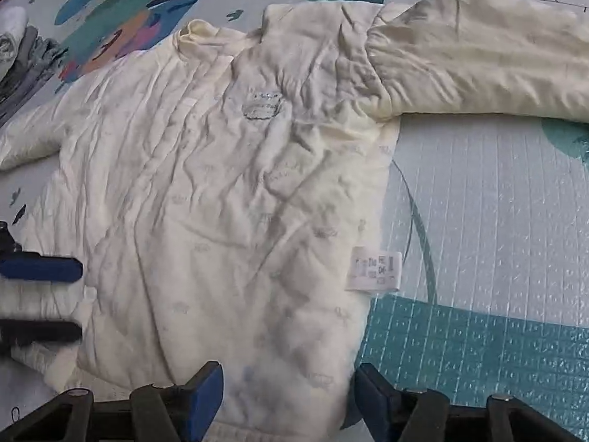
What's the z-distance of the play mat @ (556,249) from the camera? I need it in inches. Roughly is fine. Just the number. 6
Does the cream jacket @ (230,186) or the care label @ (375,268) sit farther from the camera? cream jacket
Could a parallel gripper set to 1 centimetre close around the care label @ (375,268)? No.
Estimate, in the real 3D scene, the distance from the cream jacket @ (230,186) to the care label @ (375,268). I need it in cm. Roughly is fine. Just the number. 9
